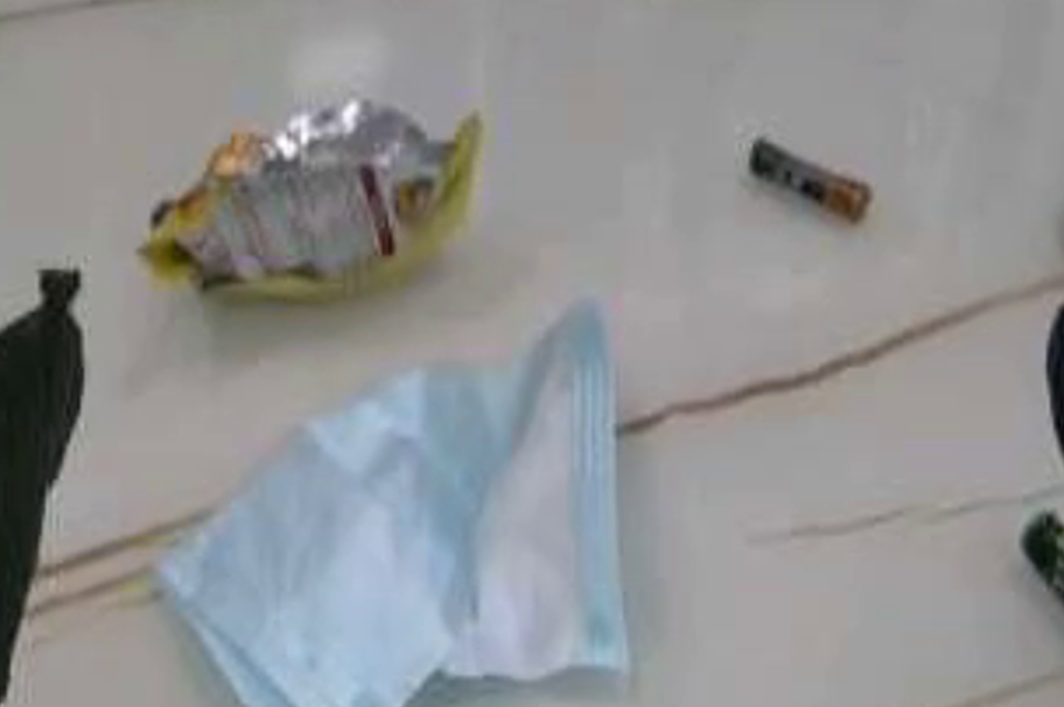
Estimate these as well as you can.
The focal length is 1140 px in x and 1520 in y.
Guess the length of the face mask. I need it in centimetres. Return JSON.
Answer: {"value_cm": 11.7}
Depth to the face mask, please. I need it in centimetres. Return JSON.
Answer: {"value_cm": 28.7}
